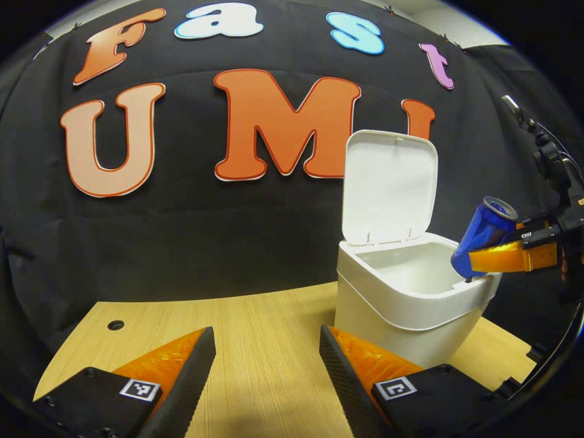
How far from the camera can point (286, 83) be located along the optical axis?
0.45m

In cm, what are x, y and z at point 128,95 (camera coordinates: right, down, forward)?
(-35.0, -33.0, 33.8)

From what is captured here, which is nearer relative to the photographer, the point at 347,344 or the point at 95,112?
the point at 347,344

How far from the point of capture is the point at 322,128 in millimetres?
511

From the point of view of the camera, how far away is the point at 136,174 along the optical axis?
0.42 meters

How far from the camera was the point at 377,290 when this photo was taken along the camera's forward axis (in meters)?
0.22

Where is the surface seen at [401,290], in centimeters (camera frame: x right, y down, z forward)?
(10.5, 7.3, 18.7)

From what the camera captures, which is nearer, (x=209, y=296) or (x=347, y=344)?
(x=347, y=344)

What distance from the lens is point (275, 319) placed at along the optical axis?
1.817 feet

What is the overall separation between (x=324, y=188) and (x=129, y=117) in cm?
51.8

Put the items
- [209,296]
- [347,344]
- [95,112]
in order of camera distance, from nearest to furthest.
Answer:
[347,344] < [95,112] < [209,296]

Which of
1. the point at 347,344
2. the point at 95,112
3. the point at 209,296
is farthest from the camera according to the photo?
the point at 209,296

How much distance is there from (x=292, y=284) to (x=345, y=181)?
46.3 centimetres

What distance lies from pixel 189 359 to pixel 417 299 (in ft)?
0.62

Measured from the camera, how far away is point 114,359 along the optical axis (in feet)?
0.97

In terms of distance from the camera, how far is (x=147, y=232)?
0.47 m

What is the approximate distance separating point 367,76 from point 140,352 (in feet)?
3.25

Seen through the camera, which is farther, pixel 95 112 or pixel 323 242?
pixel 323 242

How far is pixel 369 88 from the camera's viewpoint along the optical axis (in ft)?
1.64

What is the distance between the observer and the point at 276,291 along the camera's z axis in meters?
0.67

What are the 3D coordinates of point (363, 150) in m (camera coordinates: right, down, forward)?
(0.106, -0.114, 0.307)

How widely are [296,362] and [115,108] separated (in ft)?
2.52

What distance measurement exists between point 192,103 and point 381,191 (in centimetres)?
42.7
